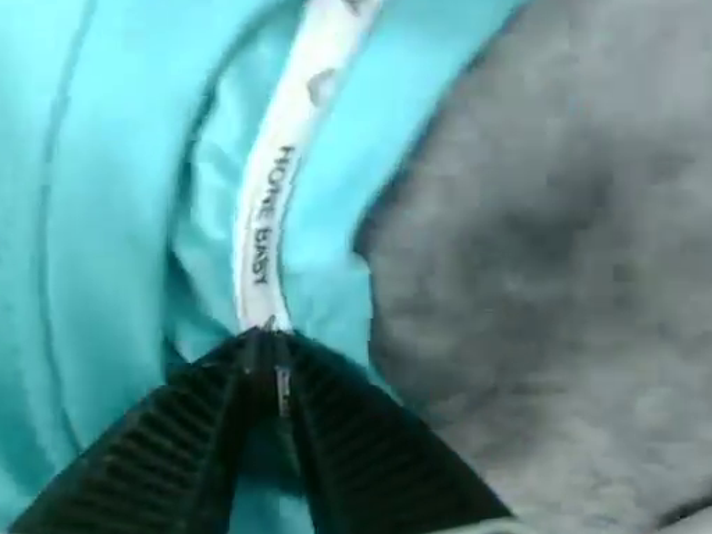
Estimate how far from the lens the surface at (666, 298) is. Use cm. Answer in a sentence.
The camera is separated from the surface at (666, 298) by 11.8 cm.

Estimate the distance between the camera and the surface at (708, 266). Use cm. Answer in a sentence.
The distance between the camera and the surface at (708, 266) comes out to 11.3 cm.

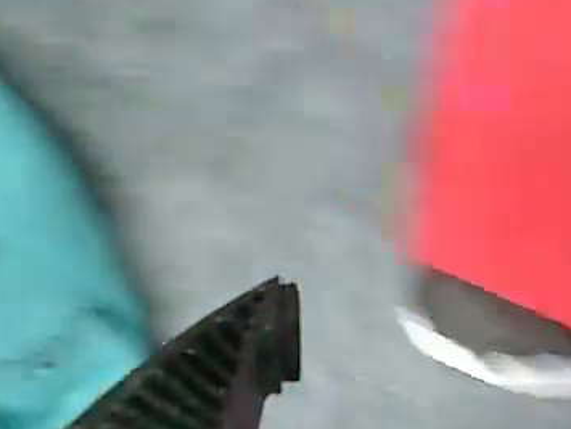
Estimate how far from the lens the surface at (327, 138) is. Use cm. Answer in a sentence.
The camera is separated from the surface at (327, 138) by 24.9 cm.

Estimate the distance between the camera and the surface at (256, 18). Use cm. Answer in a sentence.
The distance between the camera and the surface at (256, 18) comes out to 24.1 cm.

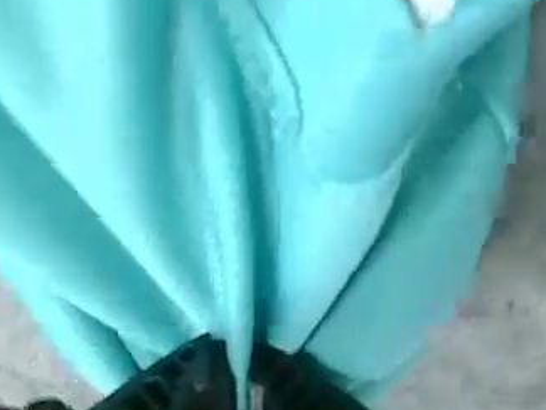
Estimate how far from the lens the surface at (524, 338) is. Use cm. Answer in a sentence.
The camera is separated from the surface at (524, 338) by 16.4 cm.

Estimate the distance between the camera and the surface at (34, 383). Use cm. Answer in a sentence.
The distance between the camera and the surface at (34, 383) comes out to 21.1 cm.

